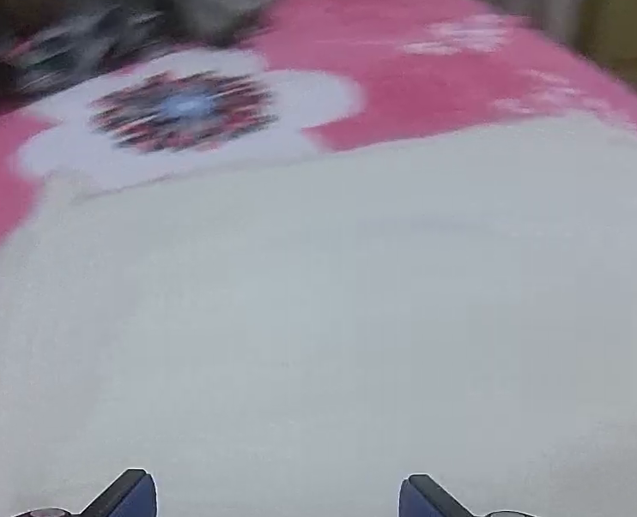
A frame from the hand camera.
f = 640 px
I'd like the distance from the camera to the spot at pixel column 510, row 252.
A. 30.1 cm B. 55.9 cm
A. 30.1 cm

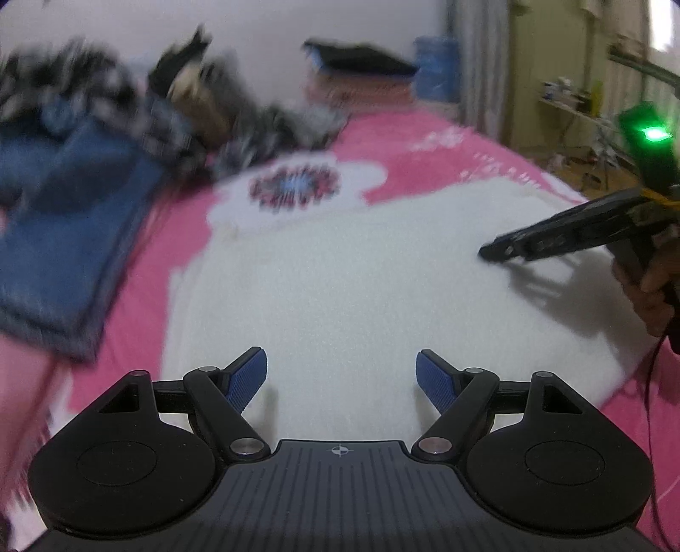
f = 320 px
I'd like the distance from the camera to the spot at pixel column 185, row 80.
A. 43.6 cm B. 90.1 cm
A. 43.6 cm

